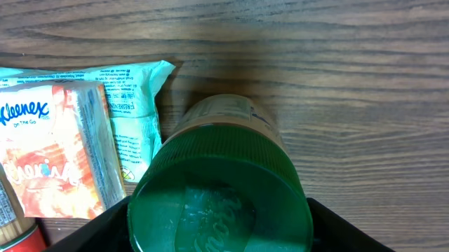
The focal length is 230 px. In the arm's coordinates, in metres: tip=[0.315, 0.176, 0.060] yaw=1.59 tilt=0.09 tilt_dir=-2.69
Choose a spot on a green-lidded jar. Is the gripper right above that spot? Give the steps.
Green-lidded jar: at (219, 201)
Spot straight below the gripper: (222, 208)
Gap right in the picture ≈ 0.000 m
Gap up in the picture ≈ 0.015 m
Picture right, in the arm's axes = (cos(yaw), sin(yaw)) = (cos(1.59), sin(1.59)) = (-0.019, 1.000)
Picture up, in the arm's axes = (-sin(yaw), cos(yaw)) = (-1.000, -0.019)
Move = gap right × picture right + gap up × picture up = 0.000 × (-0.019, 1.000) + 0.015 × (-1.000, -0.019) = (-0.015, 0.000) m
Goal = tip + move = (0.315, 0.176) + (-0.015, 0.000) = (0.300, 0.176) m
Distance to move = √((-0.015)² + 0.000²) = 0.015 m
Lined up (within 0.02 m)? 0.015 < 0.02, so yes
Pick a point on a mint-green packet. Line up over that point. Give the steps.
Mint-green packet: at (133, 81)
Spot straight below the gripper: (222, 208)
Gap right in the picture ≈ -0.050 m
Gap up in the picture ≈ 0.045 m
Picture right, in the arm's axes = (cos(yaw), sin(yaw)) = (cos(1.59), sin(1.59)) = (-0.019, 1.000)
Picture up, in the arm's axes = (-sin(yaw), cos(yaw)) = (-1.000, -0.019)
Move = gap right × picture right + gap up × picture up = -0.050 × (-0.019, 1.000) + 0.045 × (-1.000, -0.019) = (-0.044, -0.051) m
Goal = tip + move = (0.315, 0.176) + (-0.044, -0.051) = (0.271, 0.125) m
Distance to move = √((-0.044)² + (-0.051)²) = 0.067 m
Lined up before the move (within 0.02 m)? 0.067 ≥ 0.02, so no
